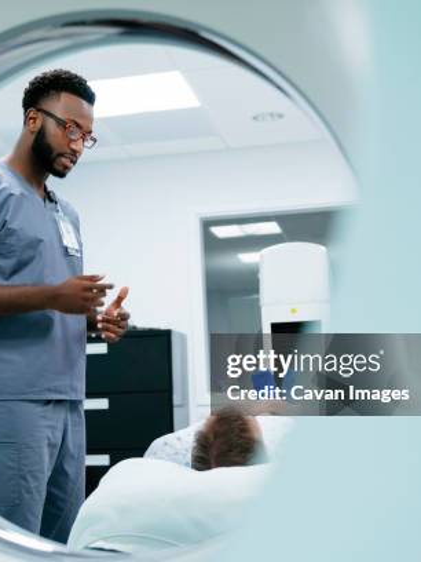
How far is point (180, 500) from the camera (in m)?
0.969
